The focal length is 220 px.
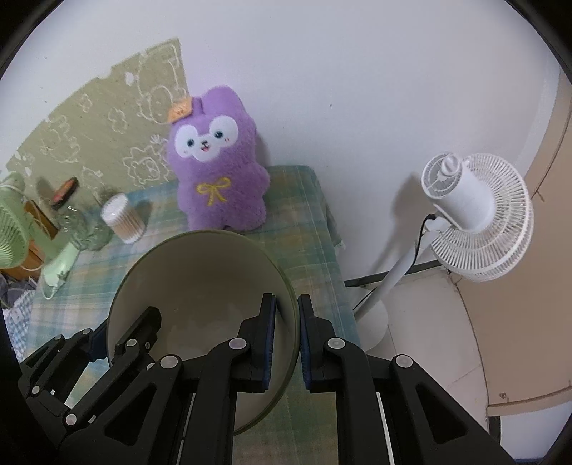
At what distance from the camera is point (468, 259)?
326mm

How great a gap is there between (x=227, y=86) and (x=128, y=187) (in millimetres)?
299

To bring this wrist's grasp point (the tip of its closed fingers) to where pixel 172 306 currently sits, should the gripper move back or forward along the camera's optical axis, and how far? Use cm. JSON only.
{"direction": "forward", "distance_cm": 2.2}

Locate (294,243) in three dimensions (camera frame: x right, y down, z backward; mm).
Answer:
(13, -2, -301)

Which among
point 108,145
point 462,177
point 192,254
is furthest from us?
point 108,145

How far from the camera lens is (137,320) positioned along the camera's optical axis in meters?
0.117

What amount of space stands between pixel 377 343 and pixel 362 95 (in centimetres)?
92.1

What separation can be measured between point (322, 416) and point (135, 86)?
0.517 meters

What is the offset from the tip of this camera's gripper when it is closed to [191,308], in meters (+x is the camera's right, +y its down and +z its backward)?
(-0.074, 0.013, -0.028)

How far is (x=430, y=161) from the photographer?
0.322 meters

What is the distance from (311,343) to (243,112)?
1.008 ft

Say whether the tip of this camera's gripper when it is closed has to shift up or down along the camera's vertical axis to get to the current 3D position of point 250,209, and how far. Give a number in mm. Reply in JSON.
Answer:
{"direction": "up", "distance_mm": 85}

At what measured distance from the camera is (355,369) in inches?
2.52

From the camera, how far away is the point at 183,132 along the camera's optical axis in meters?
0.252

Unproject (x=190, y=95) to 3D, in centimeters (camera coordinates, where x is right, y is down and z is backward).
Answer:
(-15.1, -23.8, -26.8)

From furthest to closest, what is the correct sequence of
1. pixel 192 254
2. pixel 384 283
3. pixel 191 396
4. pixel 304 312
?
pixel 384 283 > pixel 192 254 > pixel 304 312 > pixel 191 396

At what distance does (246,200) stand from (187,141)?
117mm

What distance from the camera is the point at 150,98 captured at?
0.822ft

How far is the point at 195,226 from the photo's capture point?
29.6cm

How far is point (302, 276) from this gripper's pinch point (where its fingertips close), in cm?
14.5

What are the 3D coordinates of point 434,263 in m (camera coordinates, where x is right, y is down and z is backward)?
(0.813, 0.097, -0.990)

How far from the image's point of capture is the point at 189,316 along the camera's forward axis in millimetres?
156

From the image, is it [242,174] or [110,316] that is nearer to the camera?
[110,316]

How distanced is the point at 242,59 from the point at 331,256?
319 millimetres

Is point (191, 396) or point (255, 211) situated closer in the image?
point (191, 396)

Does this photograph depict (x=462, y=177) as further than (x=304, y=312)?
Yes

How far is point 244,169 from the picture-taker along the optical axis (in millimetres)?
276
